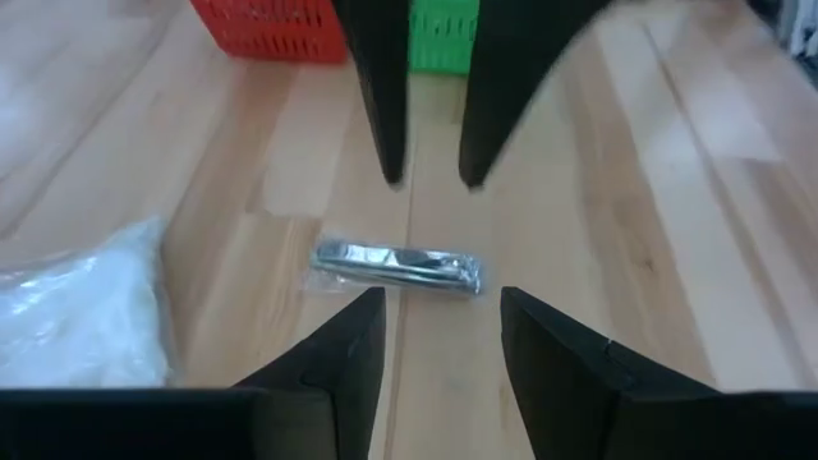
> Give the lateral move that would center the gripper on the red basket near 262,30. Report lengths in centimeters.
left: 11.1 centimeters
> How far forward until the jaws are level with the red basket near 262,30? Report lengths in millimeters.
approximately 208 millimeters
